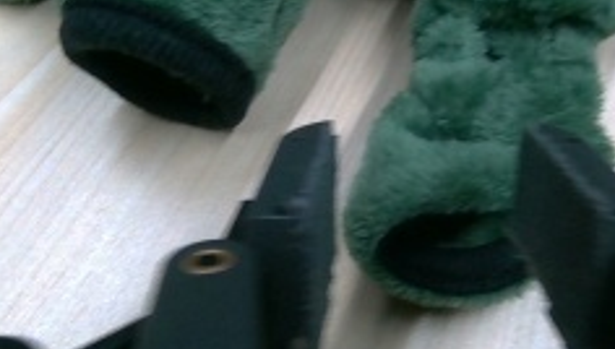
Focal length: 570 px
Determine the distance from the point at (199, 32) to the point at (82, 126). [centimetres] Format: JSON Answer: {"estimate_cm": 4.9}
Compute the depth of the point at (40, 259) in camera coordinates. [centimetres] Format: JSON Answer: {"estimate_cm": 14.0}
Along the viewing direction, how far away is the point at (199, 32)? [centimetres] Format: JSON Answer: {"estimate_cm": 12.5}
How far is the point at (386, 212) from me, looking through this camera? [centimetres] Format: JSON Answer: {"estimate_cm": 12.3}
Please determine how far apart the point at (40, 259) and the point at (386, 212) are. [centimetres] Format: JSON Answer: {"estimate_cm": 8.1}
Measure how far the point at (207, 61) and the point at (251, 40) are from each other. [centimetres] Format: JSON Answer: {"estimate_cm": 1.4}
Tell me how far into the scene the point at (82, 126) sits, measured from the camera. [centimetres] Format: JSON Answer: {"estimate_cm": 15.4}
